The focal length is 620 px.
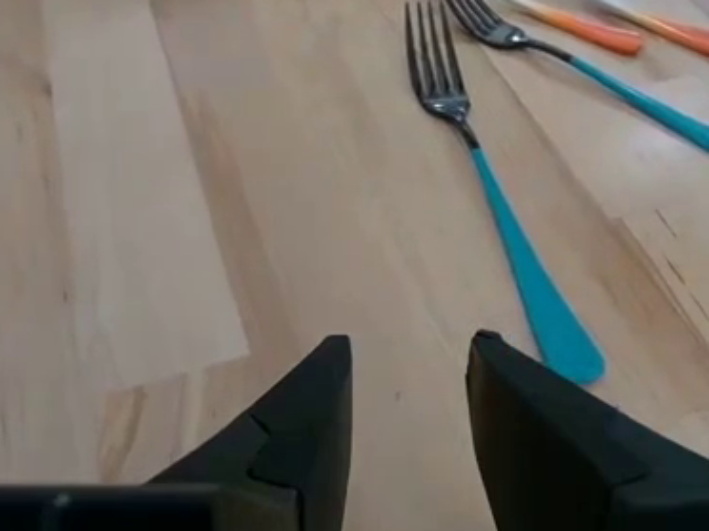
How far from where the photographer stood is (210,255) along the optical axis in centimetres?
20.4

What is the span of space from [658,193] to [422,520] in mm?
158

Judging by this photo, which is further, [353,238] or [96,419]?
[353,238]

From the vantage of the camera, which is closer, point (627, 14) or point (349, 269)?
point (349, 269)

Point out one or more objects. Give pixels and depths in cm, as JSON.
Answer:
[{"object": "blue-handled fork", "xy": [648, 103], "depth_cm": 26.5}]

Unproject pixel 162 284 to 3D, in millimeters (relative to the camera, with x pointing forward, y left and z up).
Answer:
(196, 61, -6)

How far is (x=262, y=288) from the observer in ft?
0.65

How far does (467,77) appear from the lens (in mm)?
270

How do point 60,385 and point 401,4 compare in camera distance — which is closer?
point 60,385

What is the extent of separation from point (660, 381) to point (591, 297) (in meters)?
0.03

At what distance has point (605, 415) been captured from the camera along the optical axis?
0.246 ft

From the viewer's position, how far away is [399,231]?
0.711ft

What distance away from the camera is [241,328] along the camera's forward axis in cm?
19.0

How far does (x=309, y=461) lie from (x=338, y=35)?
0.25m

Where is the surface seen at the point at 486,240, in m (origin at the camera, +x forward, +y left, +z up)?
(0.218, -0.047, 0.009)

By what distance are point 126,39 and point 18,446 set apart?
0.586ft

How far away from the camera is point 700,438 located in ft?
0.59

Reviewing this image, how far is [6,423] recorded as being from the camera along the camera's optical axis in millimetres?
167
